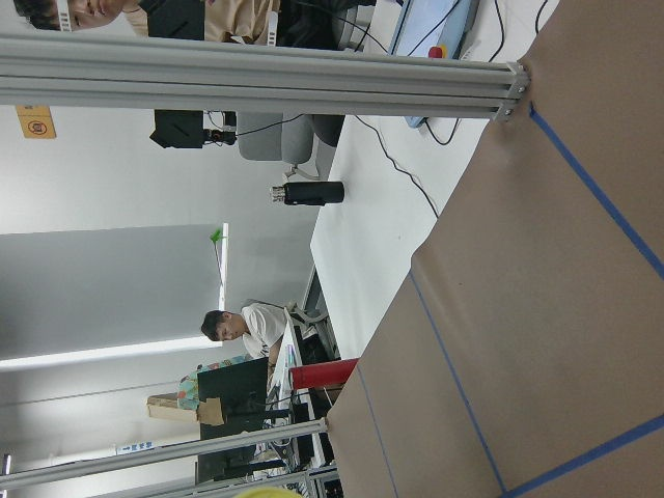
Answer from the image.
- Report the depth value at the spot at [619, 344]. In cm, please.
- 48.5 centimetres
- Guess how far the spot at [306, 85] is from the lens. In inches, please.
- 19.7 inches
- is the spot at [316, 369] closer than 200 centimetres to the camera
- yes
